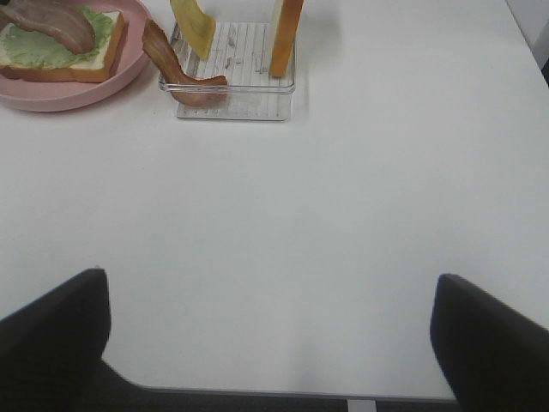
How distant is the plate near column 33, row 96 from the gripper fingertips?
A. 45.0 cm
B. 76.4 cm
A. 45.0 cm

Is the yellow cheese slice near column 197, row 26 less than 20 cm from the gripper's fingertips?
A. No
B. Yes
A. No

